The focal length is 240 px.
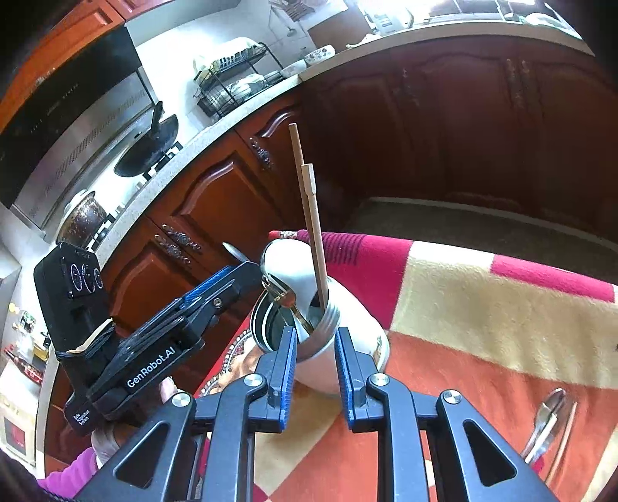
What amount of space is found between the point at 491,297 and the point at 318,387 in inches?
7.51

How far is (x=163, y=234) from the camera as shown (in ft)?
1.96

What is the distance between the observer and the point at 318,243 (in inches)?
6.61

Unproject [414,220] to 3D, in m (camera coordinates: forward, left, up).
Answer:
(0.983, -0.466, 0.242)

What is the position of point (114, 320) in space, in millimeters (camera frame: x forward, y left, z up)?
(535, 597, -139)

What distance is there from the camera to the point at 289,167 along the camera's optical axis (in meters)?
0.84

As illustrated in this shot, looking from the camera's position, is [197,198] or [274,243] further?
[197,198]

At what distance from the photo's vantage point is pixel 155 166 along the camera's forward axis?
0.73m

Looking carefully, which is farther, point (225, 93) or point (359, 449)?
point (225, 93)

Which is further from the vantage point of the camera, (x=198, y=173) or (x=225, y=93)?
(x=225, y=93)

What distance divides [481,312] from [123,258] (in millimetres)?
785

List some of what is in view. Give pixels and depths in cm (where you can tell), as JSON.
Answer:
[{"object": "metal spoon", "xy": [545, 421]}, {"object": "cup", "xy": [317, 367], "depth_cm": 18.0}, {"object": "wok", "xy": [148, 146], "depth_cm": 59.6}, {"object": "chopstick", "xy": [564, 440]}]

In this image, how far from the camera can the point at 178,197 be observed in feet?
1.98

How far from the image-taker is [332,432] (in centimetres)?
22.1

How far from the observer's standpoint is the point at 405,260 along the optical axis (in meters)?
0.25

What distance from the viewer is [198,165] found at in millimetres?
614

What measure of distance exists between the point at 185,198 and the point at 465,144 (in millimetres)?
934

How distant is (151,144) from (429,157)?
3.330ft
